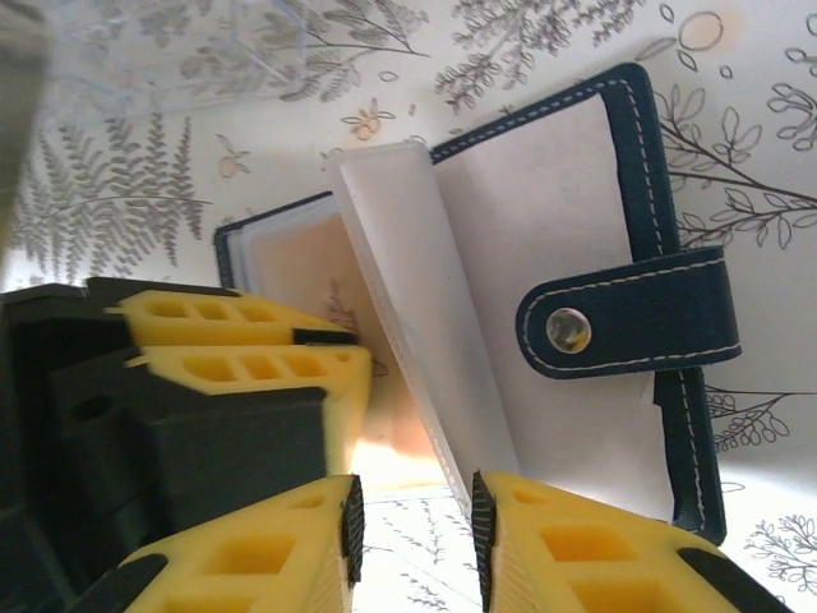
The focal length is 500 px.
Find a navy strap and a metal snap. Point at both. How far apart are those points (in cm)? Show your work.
Navy strap: at (659, 313), depth: about 9.6 cm
Metal snap: at (568, 331), depth: about 10.3 cm
Offset in the image plane: about 1.6 cm
Depth offset = 10.3 - 9.6 = 0.7 cm
Distance = sqrt(offset in the image plane^2 + depth offset^2) = sqrt(1.6^2 + 0.7^2) = 1.7 cm
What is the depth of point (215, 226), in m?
0.20
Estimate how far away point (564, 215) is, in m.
0.12
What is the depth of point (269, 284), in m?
0.17
